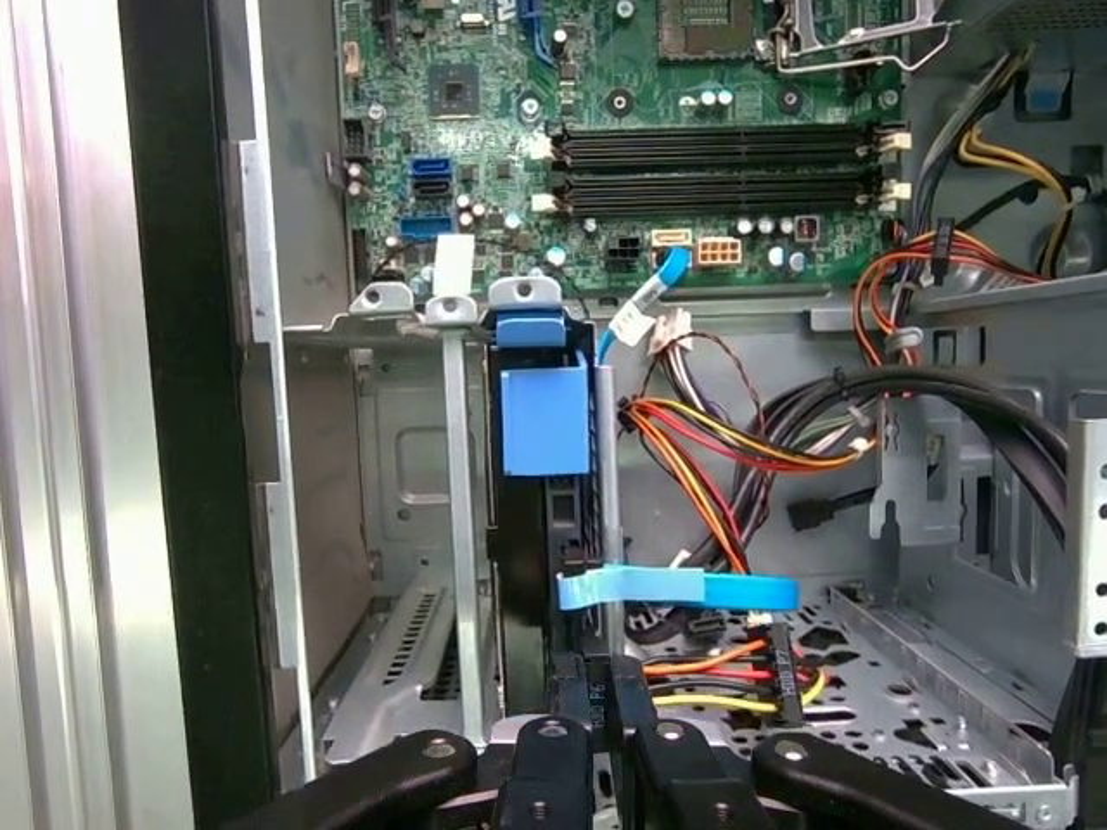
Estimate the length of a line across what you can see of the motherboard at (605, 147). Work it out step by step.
Physical size ≈ 23.4 cm
Edge pixels: (345, 147), (900, 147)
Apparent size = 900 - 345 = 555 px
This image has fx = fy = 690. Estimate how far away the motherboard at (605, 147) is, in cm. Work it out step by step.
Distance from the camera = focal length × physical size / apparent size = 690 × 23.4 / 555 = 29.1 cm
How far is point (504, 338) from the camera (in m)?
0.159
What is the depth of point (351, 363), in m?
0.312
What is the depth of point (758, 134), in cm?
29.2
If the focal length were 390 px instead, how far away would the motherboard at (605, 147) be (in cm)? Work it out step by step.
Distance from the camera = focal length × physical size / apparent size = 390 × 23.4 / 555 = 16.4 cm
